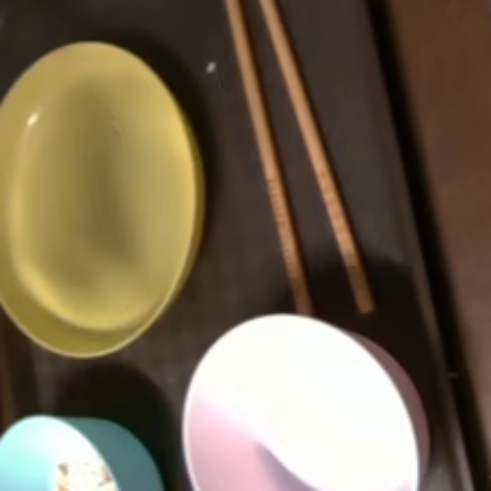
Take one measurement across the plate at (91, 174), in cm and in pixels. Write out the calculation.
Actual size ~ 18.4 cm
Opposite edges: (89, 44), (89, 355)
Apparent size = 355 - 44 = 311 px
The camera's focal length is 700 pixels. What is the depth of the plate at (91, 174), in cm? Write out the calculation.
Depth = focal length * actual size / apparent size = 700 * 18.4 / 311 = 41.4 cm
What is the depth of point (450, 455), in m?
0.314
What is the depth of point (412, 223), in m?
0.318
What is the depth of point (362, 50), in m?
0.334
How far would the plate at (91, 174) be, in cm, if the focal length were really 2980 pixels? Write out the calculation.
Depth = focal length * actual size / apparent size = 2980 * 18.4 / 311 = 176.3 cm
